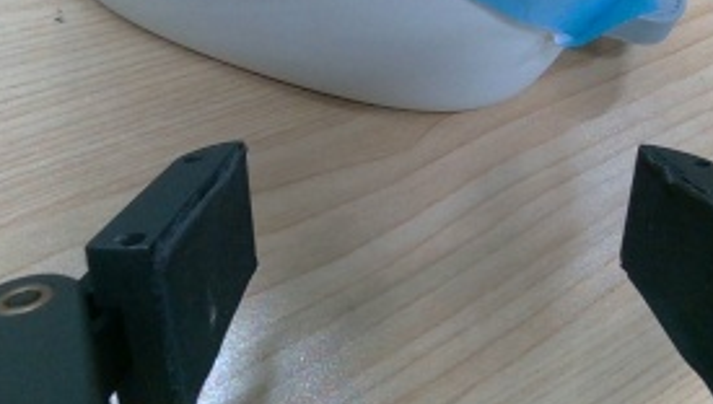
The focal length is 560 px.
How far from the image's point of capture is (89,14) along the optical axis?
7.16 inches

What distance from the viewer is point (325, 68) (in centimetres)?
16.0

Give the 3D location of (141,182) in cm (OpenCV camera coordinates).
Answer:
(-5.6, -0.5, 15.4)

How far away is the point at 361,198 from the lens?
15.8cm

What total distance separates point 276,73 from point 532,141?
82mm

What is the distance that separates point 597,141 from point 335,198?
0.089 m

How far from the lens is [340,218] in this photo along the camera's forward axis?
154 millimetres

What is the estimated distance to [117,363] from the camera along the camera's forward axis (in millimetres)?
77

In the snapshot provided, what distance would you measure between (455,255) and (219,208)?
0.078 m

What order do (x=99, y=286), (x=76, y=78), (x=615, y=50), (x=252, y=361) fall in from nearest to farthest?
(x=99, y=286) → (x=252, y=361) → (x=76, y=78) → (x=615, y=50)

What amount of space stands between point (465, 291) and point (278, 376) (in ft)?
0.169

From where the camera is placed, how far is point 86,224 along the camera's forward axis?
0.147 metres

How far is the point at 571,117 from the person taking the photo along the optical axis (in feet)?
0.595

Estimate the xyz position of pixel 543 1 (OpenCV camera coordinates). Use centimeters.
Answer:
(4.5, -4.8, 13.0)

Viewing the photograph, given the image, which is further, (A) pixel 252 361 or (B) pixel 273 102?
(B) pixel 273 102

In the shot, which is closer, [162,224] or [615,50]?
[162,224]

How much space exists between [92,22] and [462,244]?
5.23 inches

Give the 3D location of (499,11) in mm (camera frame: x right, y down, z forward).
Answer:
(35, -46, 133)

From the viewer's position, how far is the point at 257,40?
0.159 metres

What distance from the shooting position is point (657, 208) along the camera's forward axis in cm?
9.4

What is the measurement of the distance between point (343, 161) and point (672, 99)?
12.2 cm

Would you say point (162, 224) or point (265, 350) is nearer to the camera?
point (162, 224)

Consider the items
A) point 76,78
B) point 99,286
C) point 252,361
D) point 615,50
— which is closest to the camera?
point 99,286
